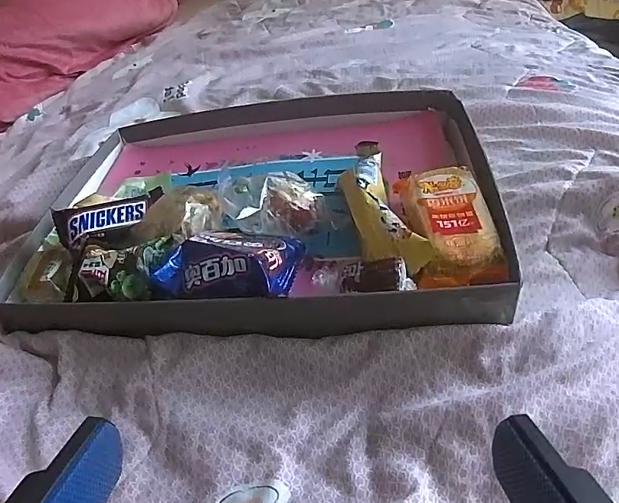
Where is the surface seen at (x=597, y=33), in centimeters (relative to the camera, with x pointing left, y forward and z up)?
(-98.4, 127.6, 77.5)

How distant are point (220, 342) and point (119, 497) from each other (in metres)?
0.090

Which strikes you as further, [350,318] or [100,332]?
[100,332]

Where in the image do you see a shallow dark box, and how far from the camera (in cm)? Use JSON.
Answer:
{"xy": [255, 317], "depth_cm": 21.6}

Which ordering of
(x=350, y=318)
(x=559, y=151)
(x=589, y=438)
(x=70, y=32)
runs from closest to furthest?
(x=589, y=438), (x=350, y=318), (x=559, y=151), (x=70, y=32)

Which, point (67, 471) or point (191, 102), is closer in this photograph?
point (67, 471)

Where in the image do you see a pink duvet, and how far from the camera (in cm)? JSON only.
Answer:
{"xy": [24, 57], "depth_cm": 67.3}

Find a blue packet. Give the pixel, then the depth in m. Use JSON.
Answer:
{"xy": [224, 272], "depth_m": 0.215}

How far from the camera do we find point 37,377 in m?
0.228

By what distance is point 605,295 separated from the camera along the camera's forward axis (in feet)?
0.779

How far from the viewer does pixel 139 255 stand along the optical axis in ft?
0.796

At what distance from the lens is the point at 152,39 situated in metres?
0.873

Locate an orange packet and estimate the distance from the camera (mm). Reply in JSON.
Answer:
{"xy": [449, 217], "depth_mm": 239}

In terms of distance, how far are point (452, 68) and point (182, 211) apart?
1.306 ft

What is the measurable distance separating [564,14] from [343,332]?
5.290 feet

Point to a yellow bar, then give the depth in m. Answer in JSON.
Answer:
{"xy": [375, 209], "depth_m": 0.247}

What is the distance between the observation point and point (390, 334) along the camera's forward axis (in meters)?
0.210

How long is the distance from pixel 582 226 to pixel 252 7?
0.900 metres

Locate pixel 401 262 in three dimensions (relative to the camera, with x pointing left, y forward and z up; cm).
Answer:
(-4.2, 21.5, -0.5)

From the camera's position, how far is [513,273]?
0.202m

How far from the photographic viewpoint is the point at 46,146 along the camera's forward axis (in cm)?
47.8

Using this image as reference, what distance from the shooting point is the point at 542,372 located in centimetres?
18.9
